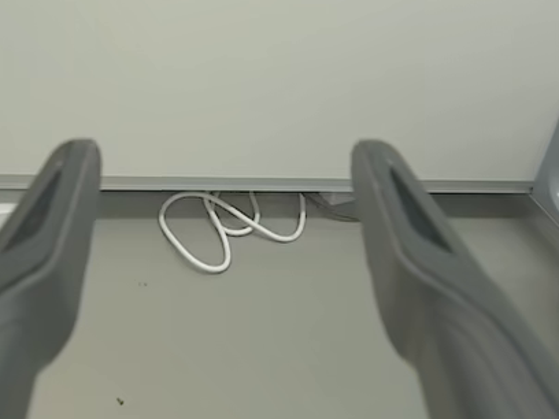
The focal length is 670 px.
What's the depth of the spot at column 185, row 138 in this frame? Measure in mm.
822 mm
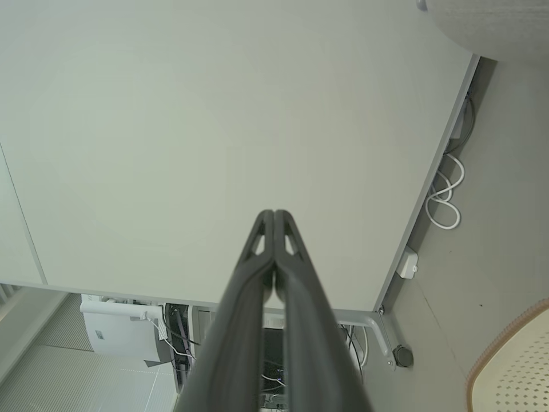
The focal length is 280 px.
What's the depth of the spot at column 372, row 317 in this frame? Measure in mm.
1013 mm
